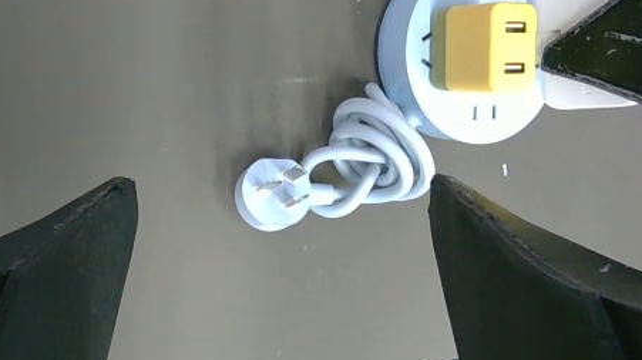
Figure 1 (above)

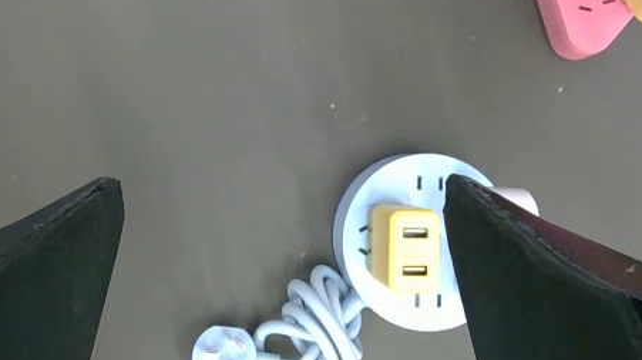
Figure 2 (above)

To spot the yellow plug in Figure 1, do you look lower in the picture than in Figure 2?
no
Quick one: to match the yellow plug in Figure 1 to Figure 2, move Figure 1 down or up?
down
